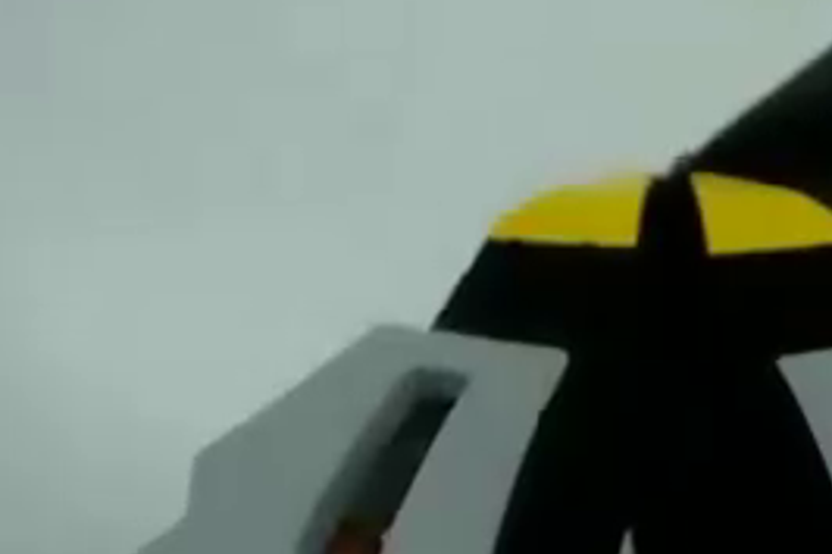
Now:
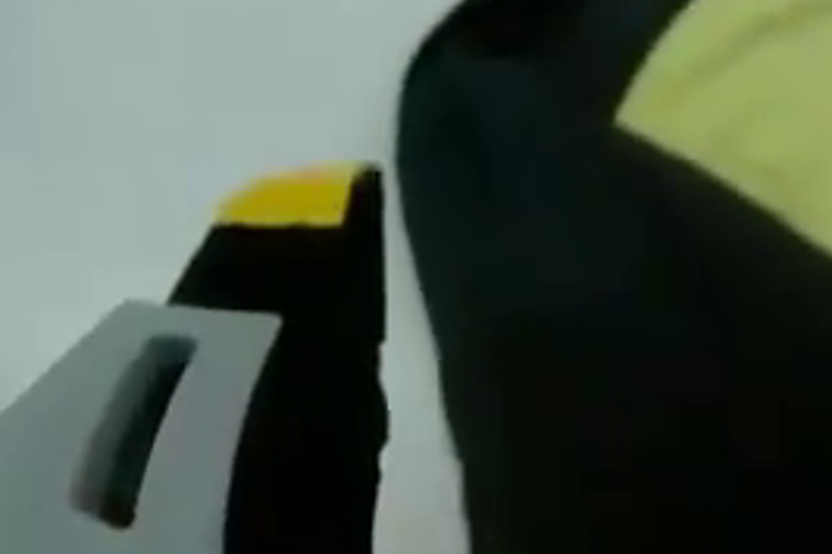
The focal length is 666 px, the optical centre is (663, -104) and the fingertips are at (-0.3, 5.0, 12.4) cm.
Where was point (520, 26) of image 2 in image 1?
[798, 162]
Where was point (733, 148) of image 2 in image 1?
out of view
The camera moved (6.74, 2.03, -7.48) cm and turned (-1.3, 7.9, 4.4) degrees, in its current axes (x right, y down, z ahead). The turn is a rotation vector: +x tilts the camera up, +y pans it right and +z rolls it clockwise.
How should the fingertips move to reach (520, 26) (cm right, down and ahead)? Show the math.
In image 1: (798, 162)
Lens distortion: noticeable, but triangulation still works here
Corrected for the turn = (798, 162) rotated by (1.3, -7.9, -4.4) degrees = (723, 132)
Parallax in x = 723 − 520 = 203 px
Pixels from centre = 723 − 663 = 60 px
Depth = (focal length × move right − pixels from centre × move ahead) ÷ parallax = (666 × 6.74 − 60 × (-7.48)) ÷ 203 = (4488.84 − (-448.8)) ÷ 203 = 4937.64 ÷ 203 = 24.3 cm
Right of the camera ≈ -5.3 cm
Down from the camera ≈ 4.9 cm
From the fingertips = (right, down, depth) − fingertips = (-5.3, 4.9, 24.3) − (-0.3, 5.0, 12.4) = (-5.0, -0.1, 11.9) cm
Between the fingers? no
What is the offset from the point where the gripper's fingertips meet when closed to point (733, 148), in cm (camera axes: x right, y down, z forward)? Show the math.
In image 1: out of view, so can't triangulate
Depth by eye ≈ 20.7 cm
Right of the camera ≈ 2.3 cm
Down from the camera ≈ 8.3 cm
From the fingertips = (right, down, depth) − fingertips = (2.3, 8.3, 20.7) − (-0.3, 5.0, 12.4) = (2.6, 3.3, 8.3) cm
Between the fingers? no
